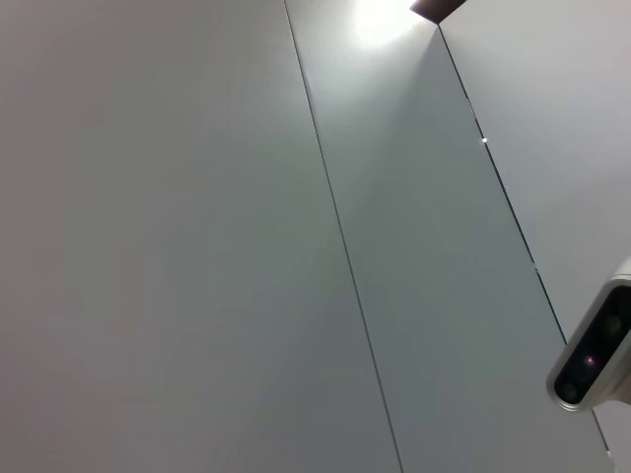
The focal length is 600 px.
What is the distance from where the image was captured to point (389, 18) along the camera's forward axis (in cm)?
94.9

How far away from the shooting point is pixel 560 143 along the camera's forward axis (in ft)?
2.924

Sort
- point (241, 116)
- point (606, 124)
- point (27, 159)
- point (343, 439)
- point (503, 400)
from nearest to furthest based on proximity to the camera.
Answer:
point (27, 159), point (343, 439), point (241, 116), point (503, 400), point (606, 124)

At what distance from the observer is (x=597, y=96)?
33.44 inches

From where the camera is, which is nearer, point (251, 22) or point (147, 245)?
point (147, 245)

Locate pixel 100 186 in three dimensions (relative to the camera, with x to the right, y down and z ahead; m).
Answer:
(-0.167, -0.042, 0.484)

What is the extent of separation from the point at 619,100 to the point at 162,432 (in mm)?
738

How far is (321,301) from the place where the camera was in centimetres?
59.4

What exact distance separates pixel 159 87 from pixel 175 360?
263mm

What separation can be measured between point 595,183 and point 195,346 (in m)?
0.642

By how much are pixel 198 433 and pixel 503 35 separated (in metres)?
0.794

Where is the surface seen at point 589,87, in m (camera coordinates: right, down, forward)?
(0.396, -0.215, 0.859)

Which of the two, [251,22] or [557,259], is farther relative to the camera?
[557,259]

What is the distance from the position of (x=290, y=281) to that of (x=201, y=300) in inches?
4.10

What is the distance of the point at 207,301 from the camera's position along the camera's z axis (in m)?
0.505

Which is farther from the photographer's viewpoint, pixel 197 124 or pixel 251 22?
pixel 251 22

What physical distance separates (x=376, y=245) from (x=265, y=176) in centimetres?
16.0

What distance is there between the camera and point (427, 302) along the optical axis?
708 millimetres

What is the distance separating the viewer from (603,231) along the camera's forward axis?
0.849 meters

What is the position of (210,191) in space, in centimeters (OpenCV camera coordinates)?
(-9.1, -4.4, 55.6)

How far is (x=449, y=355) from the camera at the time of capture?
2.270 feet

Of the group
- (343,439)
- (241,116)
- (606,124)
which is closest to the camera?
(343,439)

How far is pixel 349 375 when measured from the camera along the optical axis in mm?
577
